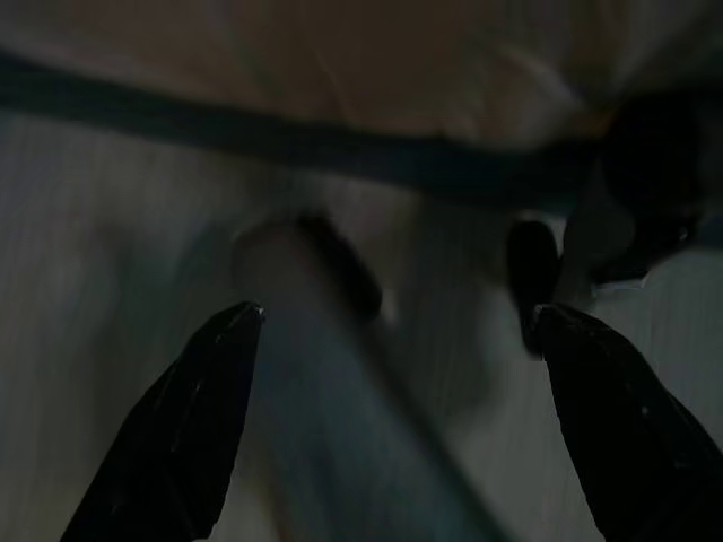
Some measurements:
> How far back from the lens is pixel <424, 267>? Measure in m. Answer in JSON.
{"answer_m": 0.582}
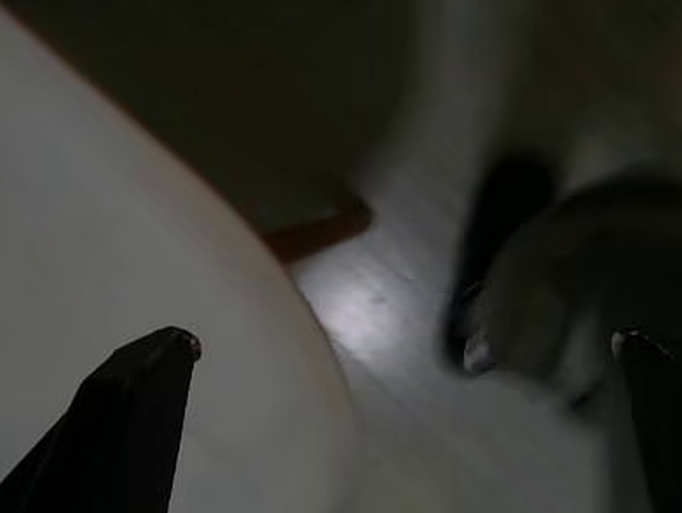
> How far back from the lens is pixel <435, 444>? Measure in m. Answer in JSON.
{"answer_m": 0.631}
